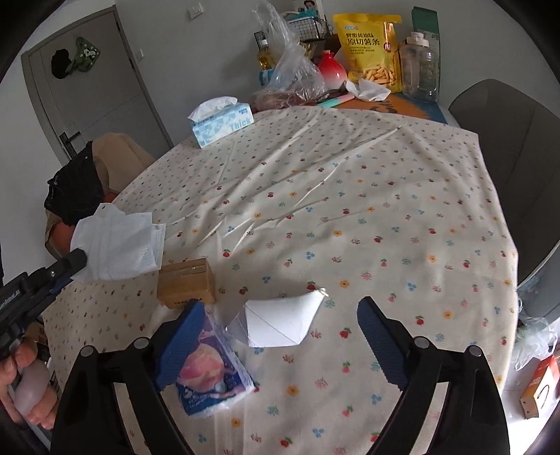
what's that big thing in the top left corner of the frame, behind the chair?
It's a grey door.
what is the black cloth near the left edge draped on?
It's draped over a chair.
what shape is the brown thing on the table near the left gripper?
It's boxy, roughly a cube.
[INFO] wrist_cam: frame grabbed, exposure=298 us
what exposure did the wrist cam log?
The wrist cam logged an exposure of 298 us.
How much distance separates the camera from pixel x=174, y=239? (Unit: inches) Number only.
9.4
